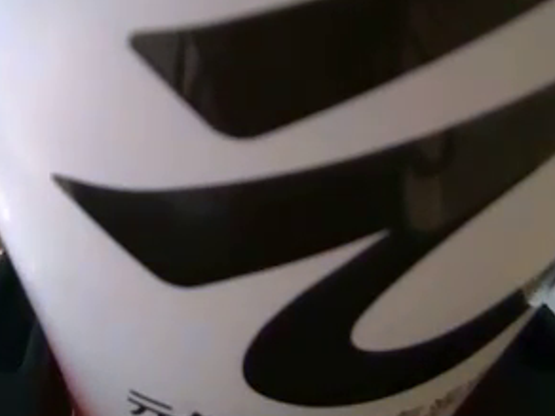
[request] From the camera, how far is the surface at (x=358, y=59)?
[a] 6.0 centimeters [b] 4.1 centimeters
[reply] b
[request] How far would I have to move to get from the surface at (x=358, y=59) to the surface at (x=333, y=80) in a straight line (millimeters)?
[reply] 2 millimeters.
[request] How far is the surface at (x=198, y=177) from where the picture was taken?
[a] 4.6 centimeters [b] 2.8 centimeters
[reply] a
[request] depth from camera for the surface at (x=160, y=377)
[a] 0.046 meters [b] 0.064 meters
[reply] b
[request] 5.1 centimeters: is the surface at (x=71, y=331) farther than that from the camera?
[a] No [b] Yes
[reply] b
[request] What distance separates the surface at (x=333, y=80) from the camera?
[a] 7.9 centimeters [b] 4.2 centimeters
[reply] b
